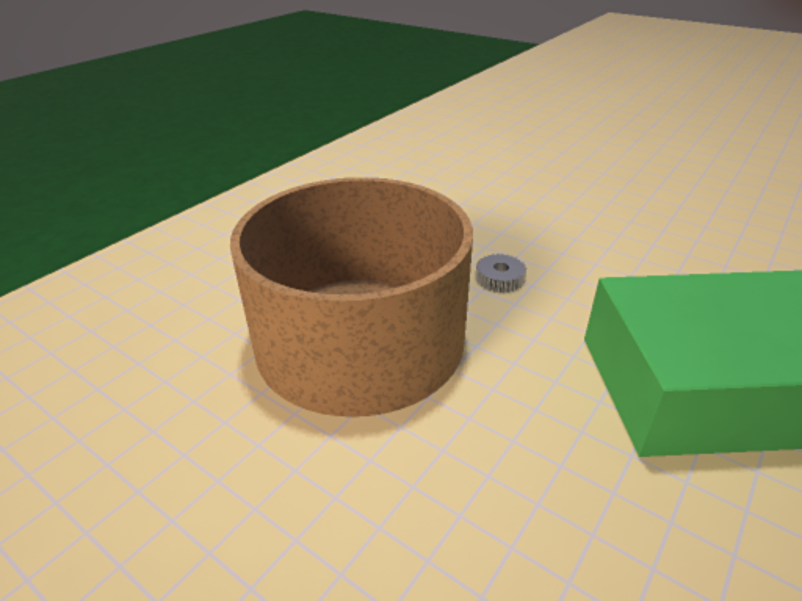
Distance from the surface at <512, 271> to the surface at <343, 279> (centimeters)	9.6 cm
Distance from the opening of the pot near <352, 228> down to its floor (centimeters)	6.1 cm
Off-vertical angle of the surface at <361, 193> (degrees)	0 degrees
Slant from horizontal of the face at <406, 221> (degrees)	90 degrees
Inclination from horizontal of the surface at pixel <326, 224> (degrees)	90 degrees
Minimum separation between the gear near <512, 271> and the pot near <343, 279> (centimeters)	2.7 cm
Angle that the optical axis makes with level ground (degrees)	37 degrees
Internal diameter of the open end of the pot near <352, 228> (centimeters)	9.8 cm
